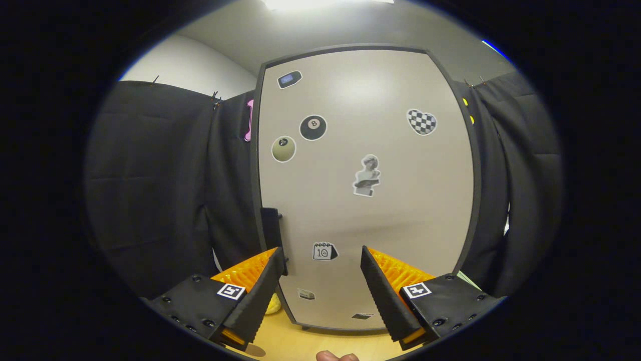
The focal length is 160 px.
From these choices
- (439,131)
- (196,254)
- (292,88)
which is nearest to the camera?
(439,131)

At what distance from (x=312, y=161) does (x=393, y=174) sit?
0.390 feet

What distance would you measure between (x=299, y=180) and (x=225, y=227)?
0.79m

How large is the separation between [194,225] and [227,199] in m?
0.34

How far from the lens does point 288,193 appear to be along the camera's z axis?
0.25m

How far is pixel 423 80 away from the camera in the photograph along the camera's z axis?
0.17 meters

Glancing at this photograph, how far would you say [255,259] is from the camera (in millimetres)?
114

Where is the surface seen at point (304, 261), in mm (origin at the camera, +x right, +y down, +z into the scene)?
(-32, 158, 257)

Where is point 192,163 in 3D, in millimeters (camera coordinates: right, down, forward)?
(-819, -148, 757)

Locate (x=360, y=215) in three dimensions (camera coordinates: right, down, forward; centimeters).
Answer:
(5.6, 5.1, 22.3)

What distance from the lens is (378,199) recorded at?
214 mm

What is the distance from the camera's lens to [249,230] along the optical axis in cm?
77.5

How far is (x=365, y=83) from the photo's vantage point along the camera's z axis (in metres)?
0.20

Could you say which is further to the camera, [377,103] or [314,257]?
[314,257]

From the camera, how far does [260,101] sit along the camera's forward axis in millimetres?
254

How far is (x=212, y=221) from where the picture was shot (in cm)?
75.7

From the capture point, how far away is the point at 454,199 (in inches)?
7.10

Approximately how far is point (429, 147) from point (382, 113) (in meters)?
0.09

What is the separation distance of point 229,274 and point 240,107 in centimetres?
106.2

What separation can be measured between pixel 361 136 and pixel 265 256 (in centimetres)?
20.5

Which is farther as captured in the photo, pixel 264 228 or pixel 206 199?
pixel 206 199

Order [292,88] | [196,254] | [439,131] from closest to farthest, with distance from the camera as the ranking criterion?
[439,131] < [292,88] < [196,254]

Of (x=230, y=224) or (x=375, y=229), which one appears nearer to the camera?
(x=375, y=229)
